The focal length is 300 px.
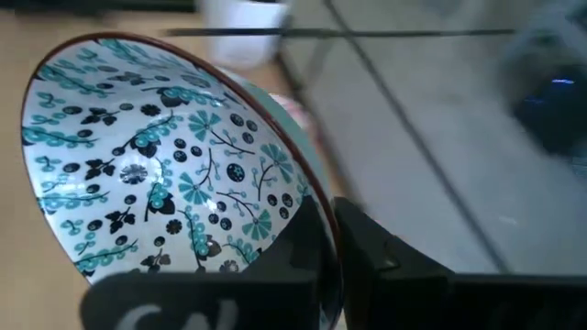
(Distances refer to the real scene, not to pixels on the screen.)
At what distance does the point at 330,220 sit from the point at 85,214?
0.457 feet

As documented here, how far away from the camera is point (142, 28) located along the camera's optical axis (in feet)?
1.761

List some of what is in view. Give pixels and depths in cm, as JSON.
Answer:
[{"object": "green-blue patterned bowl", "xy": [157, 157], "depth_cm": 16.3}]

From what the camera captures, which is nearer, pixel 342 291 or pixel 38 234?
pixel 342 291

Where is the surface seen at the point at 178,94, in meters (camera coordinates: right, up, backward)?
(-0.055, 0.033, -0.143)

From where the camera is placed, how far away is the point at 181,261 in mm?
165

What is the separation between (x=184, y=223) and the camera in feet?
0.553

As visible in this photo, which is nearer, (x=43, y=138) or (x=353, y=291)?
(x=353, y=291)

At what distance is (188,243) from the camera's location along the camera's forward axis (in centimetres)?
16.7

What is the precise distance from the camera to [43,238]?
1.197 feet

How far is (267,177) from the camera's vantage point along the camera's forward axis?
5.90 inches

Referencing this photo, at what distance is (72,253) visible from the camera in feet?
0.499

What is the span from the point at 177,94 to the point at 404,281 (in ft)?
0.430

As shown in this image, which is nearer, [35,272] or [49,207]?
[49,207]

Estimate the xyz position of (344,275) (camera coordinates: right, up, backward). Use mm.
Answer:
(14, -30, -80)

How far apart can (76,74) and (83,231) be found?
0.080m

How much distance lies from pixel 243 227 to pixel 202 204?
0.027 m

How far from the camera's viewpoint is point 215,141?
0.508 ft
